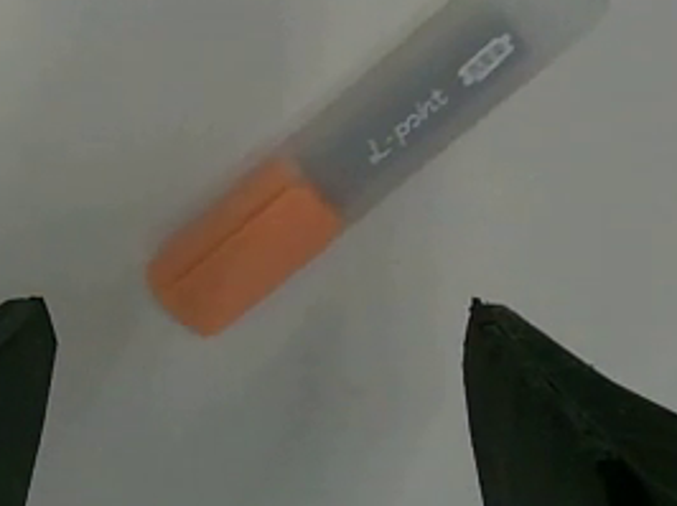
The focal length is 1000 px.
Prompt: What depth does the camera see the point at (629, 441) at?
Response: About 0.093 metres

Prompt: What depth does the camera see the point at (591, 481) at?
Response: About 0.091 metres

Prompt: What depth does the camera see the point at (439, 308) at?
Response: About 0.245 metres

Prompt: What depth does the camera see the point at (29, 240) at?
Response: About 0.228 metres

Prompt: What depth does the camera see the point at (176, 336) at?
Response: About 0.242 metres

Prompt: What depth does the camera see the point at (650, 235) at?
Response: About 0.241 metres

